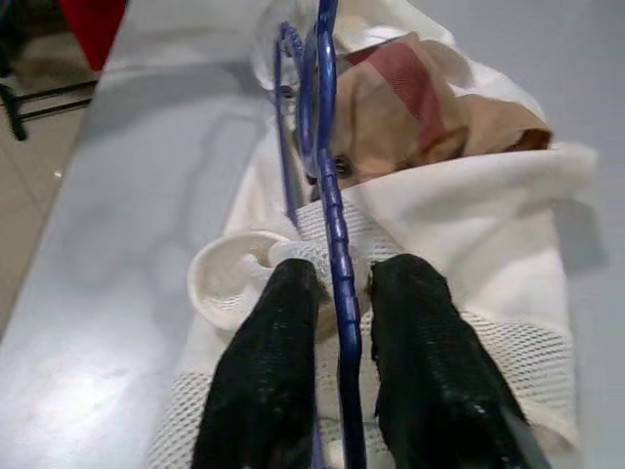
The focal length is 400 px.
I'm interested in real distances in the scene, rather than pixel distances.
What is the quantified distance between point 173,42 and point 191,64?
5.6cm

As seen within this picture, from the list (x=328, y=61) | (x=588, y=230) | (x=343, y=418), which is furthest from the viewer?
(x=588, y=230)

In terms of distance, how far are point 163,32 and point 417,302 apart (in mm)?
442

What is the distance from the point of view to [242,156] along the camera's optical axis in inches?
10.68

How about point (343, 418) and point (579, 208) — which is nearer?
point (343, 418)

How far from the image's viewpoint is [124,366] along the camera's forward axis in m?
0.174

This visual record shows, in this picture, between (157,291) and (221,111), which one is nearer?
(157,291)

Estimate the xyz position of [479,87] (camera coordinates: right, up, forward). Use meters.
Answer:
(0.105, 0.089, 0.244)

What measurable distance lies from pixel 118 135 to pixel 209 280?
197mm

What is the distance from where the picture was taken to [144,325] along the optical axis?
18.7cm

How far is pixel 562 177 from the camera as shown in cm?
17.8

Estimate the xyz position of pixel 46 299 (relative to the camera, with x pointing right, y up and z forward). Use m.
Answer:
(-0.134, -0.035, 0.197)

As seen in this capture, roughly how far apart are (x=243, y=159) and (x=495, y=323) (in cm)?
18.4

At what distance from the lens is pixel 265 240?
14.2 centimetres

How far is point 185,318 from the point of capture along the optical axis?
0.188 metres

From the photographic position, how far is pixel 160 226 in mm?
231

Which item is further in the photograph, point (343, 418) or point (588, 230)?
point (588, 230)

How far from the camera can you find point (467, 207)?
0.174 m

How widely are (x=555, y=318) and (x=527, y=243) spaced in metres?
0.035

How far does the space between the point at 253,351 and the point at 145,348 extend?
13.7 centimetres

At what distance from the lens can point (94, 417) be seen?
0.529ft

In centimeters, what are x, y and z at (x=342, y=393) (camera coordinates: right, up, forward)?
(0.7, -3.5, 8.5)

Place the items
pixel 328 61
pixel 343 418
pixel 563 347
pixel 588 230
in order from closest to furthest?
pixel 343 418
pixel 328 61
pixel 563 347
pixel 588 230
